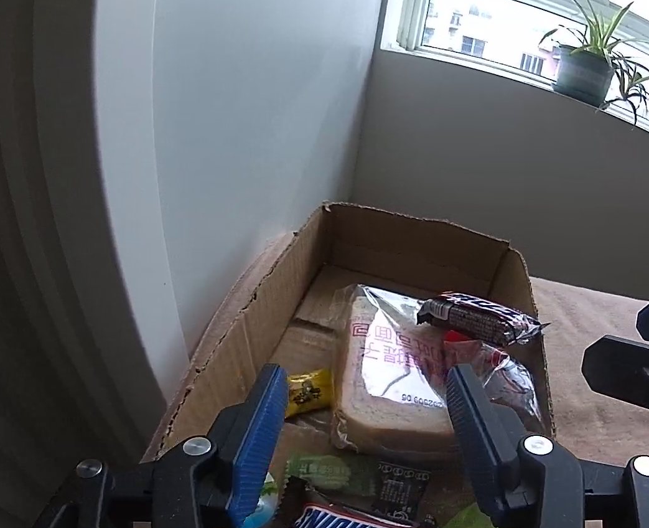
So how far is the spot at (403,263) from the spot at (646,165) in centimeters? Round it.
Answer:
69
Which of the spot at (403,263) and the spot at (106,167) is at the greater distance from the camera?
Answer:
spot at (403,263)
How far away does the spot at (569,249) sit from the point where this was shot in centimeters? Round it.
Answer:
73
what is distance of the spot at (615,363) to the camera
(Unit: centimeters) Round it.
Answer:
9
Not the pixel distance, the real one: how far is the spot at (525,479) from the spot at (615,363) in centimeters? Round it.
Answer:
5
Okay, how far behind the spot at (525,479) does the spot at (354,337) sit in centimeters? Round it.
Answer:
15
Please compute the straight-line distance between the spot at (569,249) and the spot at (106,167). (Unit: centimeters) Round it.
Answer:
87
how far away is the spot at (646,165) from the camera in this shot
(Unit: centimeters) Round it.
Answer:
58
